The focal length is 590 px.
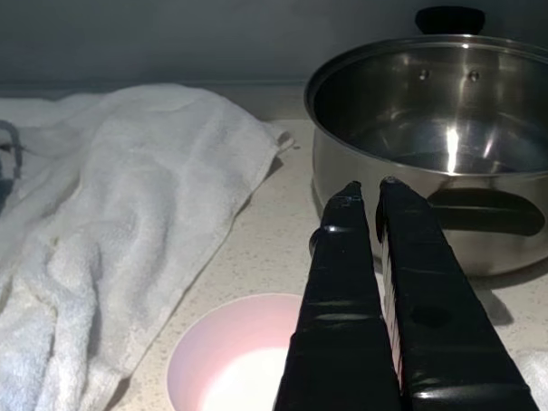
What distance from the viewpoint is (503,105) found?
1.750 feet

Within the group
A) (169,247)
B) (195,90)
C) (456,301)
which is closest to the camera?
(456,301)

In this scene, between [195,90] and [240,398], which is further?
[195,90]

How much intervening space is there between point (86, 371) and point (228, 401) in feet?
0.321

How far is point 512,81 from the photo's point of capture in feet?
1.727

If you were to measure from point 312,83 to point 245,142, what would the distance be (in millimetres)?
127

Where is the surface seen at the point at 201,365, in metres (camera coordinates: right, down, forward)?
(-0.047, 0.106, 0.389)

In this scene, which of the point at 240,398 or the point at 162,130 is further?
the point at 162,130

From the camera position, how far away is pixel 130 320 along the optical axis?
0.440 metres

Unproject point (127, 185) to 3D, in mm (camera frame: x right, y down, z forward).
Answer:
(-132, -18, 547)

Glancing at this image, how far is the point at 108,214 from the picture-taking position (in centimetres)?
52.0

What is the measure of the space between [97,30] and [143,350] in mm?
402

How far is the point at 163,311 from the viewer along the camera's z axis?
0.454 m

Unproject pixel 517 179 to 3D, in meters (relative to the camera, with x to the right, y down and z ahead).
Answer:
(0.151, -0.016, 0.349)

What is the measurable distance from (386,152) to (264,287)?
0.597 ft

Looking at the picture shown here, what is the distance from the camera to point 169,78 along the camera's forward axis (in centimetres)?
70.2

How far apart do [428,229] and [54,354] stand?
0.350 meters

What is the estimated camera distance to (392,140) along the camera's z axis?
1.820 ft

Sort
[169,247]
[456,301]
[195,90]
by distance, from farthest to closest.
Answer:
[195,90], [169,247], [456,301]

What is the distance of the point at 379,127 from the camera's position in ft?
1.811

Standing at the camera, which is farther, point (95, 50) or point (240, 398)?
point (95, 50)

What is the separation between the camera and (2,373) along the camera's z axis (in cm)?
37.9

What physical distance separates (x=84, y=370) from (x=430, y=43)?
1.329ft
